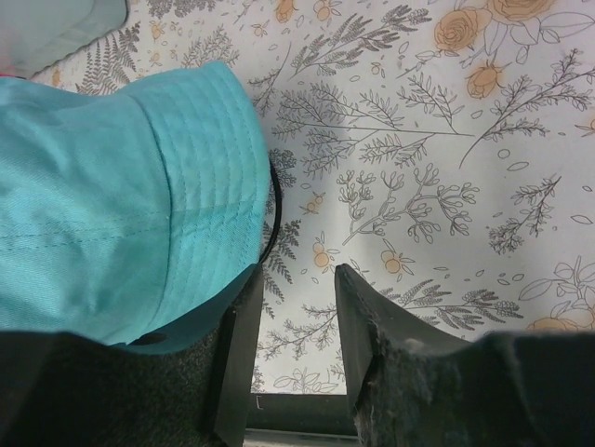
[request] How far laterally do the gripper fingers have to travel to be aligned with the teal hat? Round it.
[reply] That's 3 inches to the left.
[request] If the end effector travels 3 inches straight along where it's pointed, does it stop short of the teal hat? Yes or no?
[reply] no
